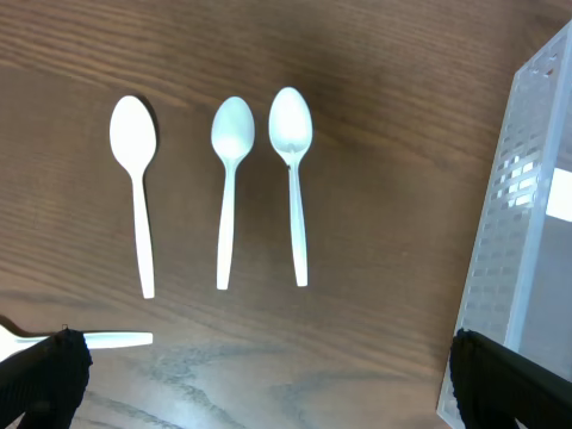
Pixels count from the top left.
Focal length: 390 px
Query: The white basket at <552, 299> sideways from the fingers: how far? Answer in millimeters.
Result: 245 mm right
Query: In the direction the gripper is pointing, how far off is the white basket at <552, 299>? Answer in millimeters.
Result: 191 mm
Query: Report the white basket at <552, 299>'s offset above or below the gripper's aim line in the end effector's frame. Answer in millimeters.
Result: 136 mm down
